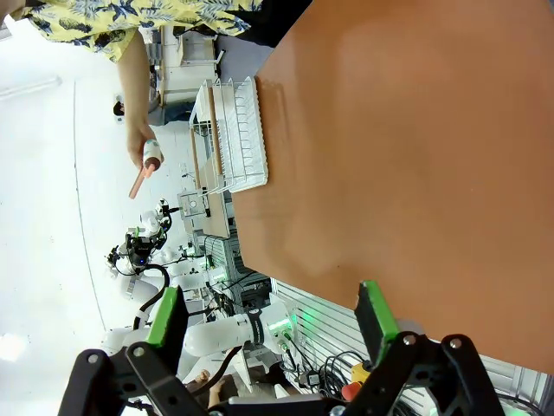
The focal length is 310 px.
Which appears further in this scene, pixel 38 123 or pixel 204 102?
pixel 38 123

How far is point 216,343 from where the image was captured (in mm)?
948

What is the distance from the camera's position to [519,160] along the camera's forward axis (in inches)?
9.49

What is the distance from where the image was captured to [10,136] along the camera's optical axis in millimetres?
2701

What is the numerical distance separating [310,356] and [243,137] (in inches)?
29.30

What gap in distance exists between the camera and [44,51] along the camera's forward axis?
2.58 meters

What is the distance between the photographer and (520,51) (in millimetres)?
208

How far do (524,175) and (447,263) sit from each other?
15.3 cm

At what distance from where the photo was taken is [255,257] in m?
1.16

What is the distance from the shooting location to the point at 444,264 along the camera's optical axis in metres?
0.36

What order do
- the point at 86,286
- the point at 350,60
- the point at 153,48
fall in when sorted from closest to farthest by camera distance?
the point at 350,60
the point at 153,48
the point at 86,286

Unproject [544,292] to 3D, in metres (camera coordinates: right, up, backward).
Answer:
(0.265, -0.078, -0.223)

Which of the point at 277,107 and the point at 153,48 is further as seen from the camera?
the point at 153,48

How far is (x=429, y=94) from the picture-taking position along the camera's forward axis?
1.105ft

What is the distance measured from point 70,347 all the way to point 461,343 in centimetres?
406.6

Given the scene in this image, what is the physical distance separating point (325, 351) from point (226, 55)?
10.778 ft

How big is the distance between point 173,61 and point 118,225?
1.94 m

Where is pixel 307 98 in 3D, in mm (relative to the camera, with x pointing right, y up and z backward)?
(63, 243, -627)

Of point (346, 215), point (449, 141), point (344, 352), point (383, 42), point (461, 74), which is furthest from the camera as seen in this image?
point (344, 352)

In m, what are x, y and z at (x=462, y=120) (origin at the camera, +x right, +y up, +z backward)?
(0.209, 0.105, -0.300)

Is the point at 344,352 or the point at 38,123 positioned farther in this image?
the point at 38,123

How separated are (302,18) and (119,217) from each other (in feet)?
10.85

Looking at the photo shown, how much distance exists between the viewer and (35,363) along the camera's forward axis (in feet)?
8.75
